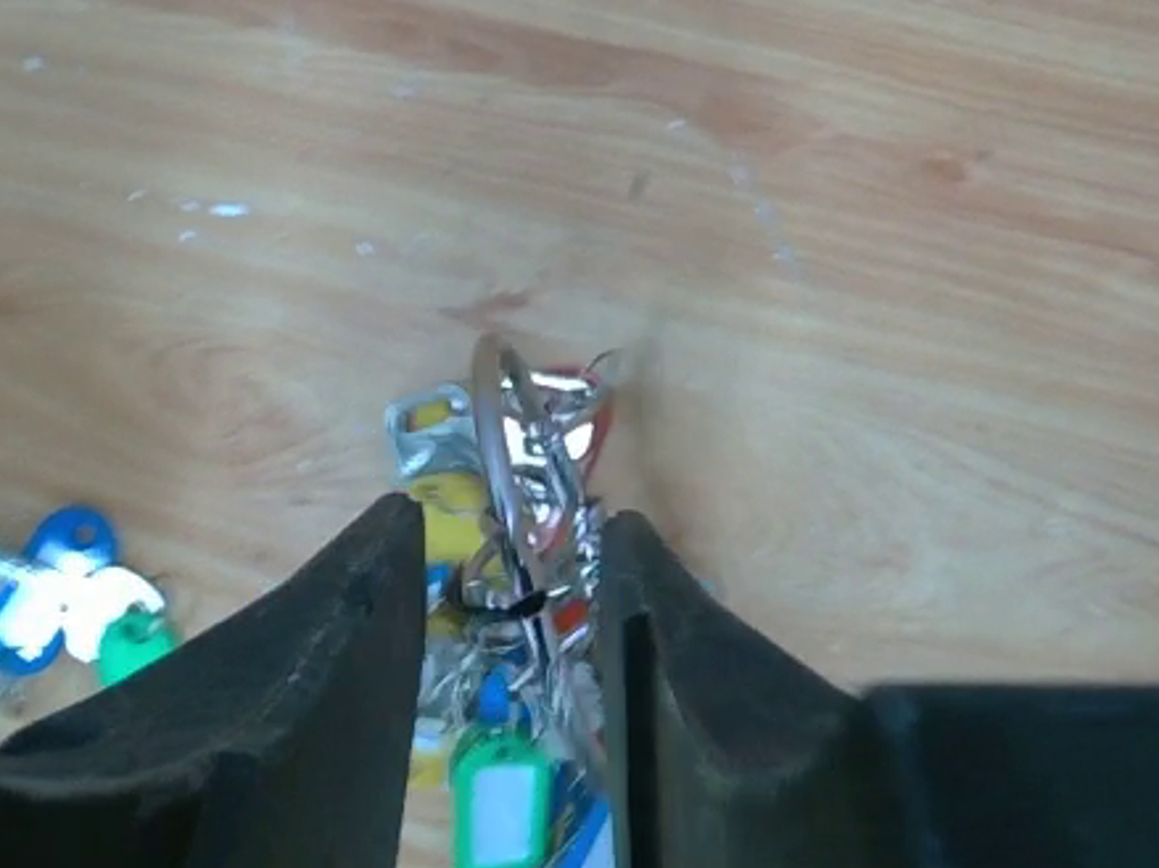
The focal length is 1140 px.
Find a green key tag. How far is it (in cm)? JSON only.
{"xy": [497, 779], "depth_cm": 25.7}
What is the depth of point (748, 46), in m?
0.269
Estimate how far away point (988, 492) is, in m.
0.258
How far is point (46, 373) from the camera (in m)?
0.300
